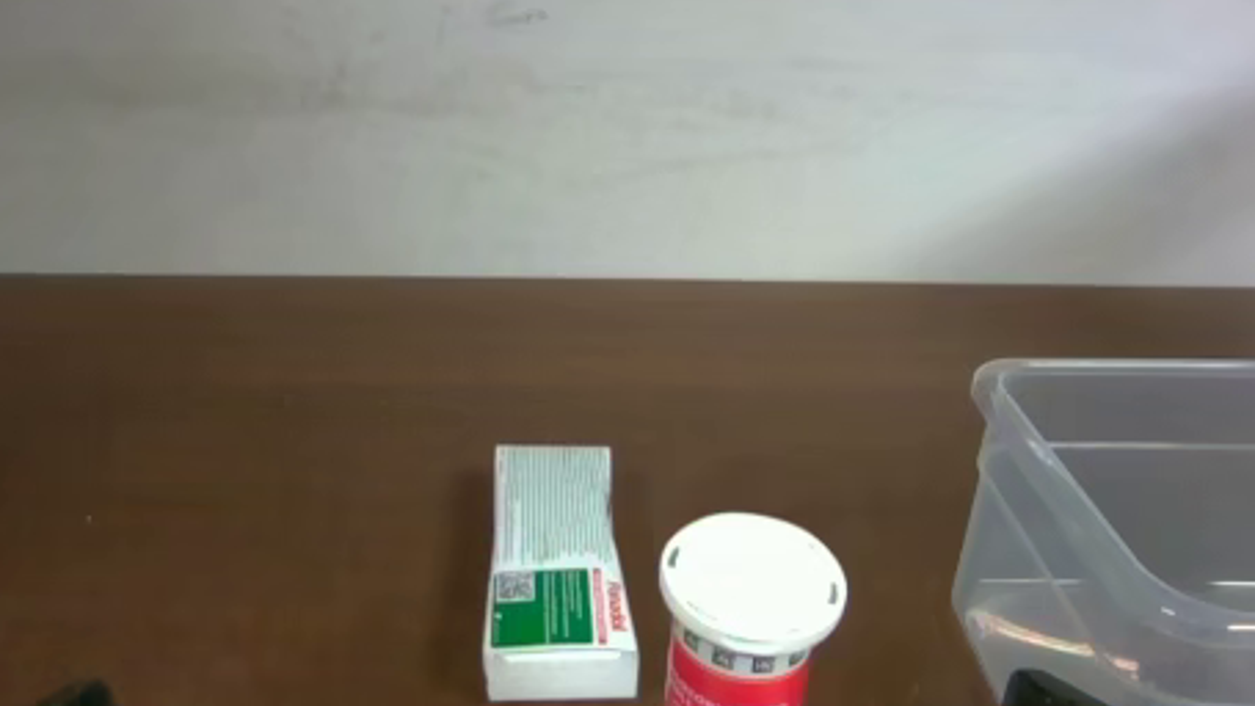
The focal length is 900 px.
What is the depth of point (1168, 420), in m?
0.32
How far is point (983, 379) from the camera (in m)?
0.31
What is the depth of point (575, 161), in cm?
58.5
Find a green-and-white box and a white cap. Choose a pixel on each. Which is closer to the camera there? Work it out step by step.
Green-and-white box: pixel (561, 649), depth ≈ 29.4 cm
White cap: pixel (751, 572), depth ≈ 16.4 cm
Compare the depths: 16.4 < 29.4
Closer to the camera: white cap
